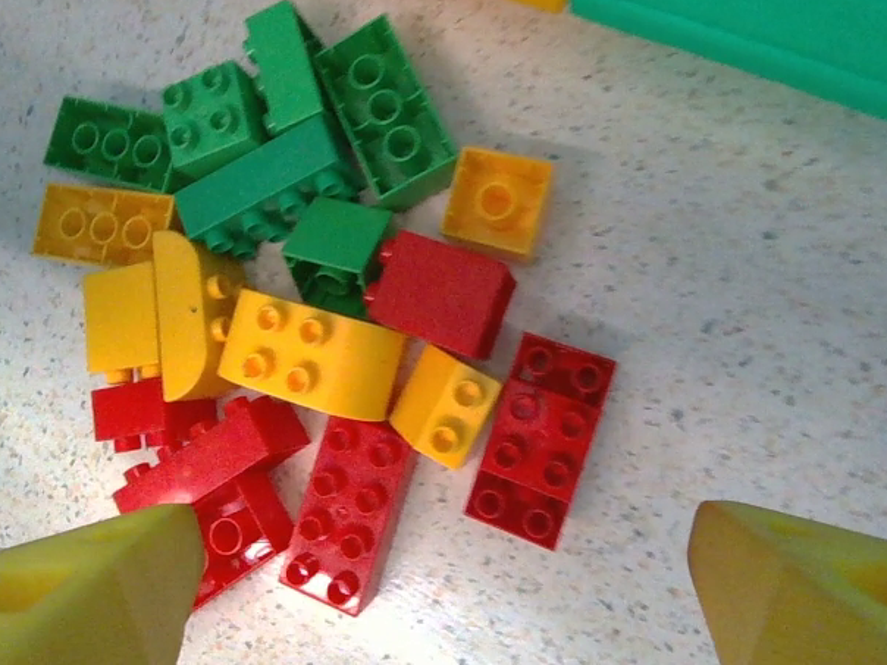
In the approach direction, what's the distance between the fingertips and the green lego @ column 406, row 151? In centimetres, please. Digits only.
15.1
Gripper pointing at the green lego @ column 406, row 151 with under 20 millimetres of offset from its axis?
no
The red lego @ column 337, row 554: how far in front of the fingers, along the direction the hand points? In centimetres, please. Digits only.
7.3
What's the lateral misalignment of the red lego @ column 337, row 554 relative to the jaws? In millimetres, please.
left by 36
